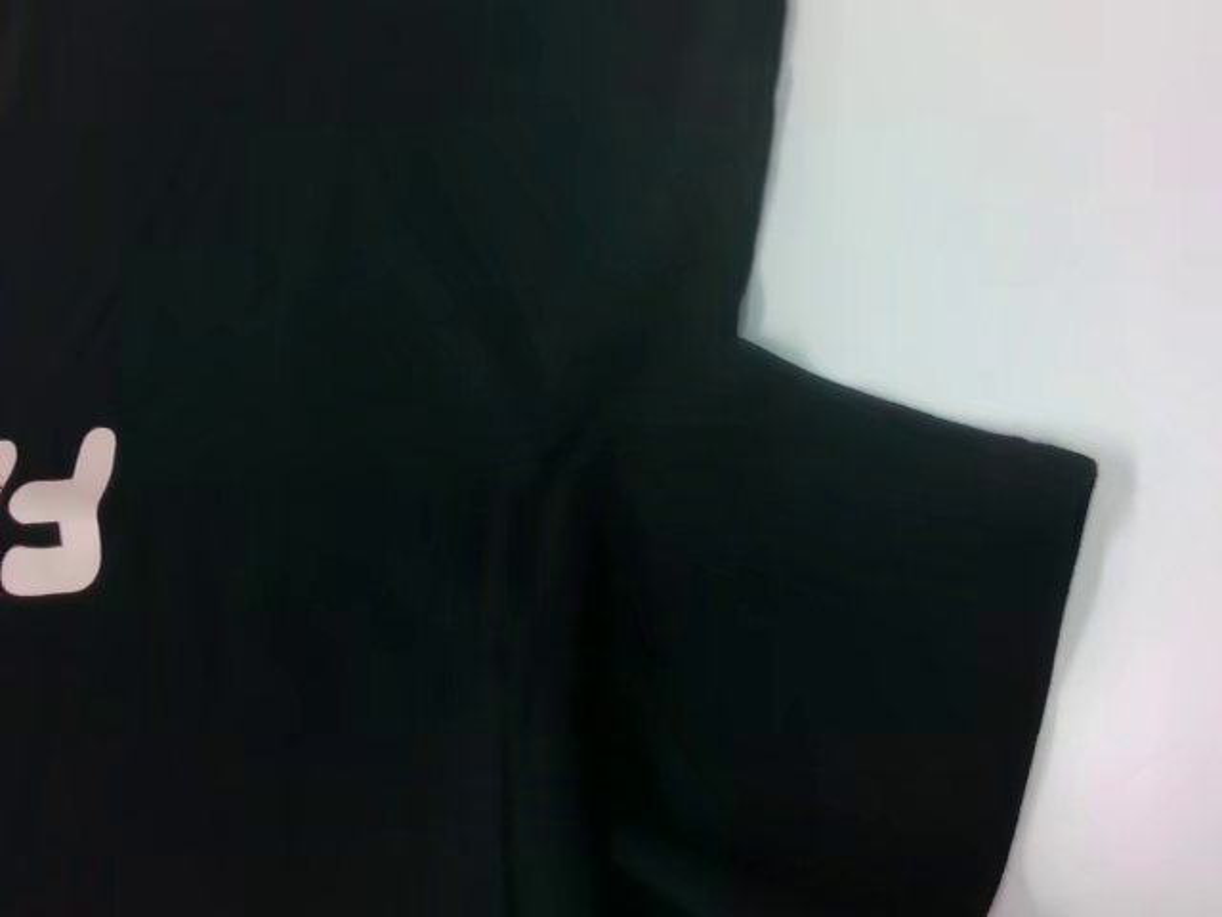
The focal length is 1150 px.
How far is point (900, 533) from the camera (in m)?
0.234
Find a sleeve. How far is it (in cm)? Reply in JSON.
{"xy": [833, 574], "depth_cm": 23.7}
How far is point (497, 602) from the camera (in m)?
0.262
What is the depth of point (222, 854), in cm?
27.1
